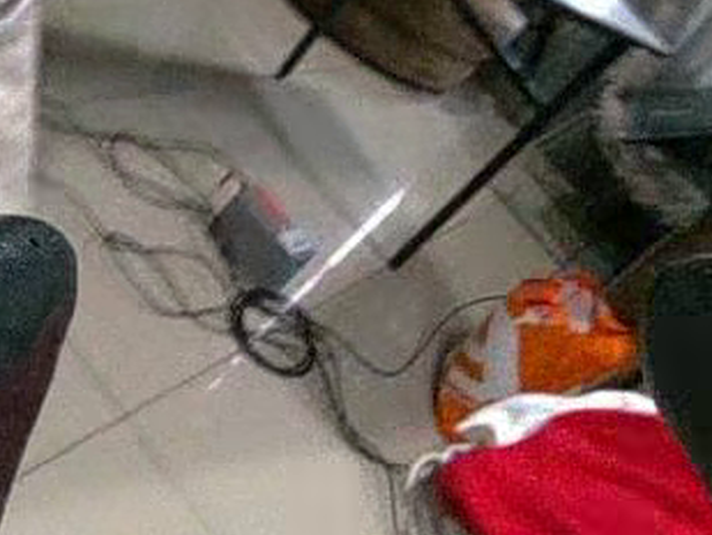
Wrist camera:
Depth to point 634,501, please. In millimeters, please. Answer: Approximately 423 millimeters.
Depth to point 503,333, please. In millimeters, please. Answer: Approximately 1572 millimeters.
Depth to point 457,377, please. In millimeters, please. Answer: Approximately 1640 millimeters.
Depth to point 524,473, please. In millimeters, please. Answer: Approximately 411 millimeters.
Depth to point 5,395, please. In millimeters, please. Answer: Approximately 83 millimeters.
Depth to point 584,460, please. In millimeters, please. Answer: Approximately 435 millimeters.
